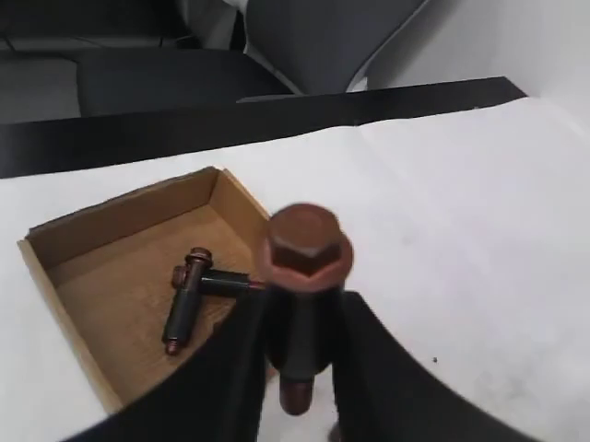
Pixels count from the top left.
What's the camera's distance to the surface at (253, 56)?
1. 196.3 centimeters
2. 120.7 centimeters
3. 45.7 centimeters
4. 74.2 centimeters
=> 2. 120.7 centimeters
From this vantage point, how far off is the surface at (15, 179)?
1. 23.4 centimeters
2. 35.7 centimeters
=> 2. 35.7 centimeters
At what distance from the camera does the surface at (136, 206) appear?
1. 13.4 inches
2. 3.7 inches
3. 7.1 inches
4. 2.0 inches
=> 1. 13.4 inches
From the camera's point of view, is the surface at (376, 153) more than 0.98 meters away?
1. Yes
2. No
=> 2. No
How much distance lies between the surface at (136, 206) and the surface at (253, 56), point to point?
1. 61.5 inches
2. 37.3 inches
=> 2. 37.3 inches
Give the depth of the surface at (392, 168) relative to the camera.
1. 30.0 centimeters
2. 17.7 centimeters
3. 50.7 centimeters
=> 3. 50.7 centimeters
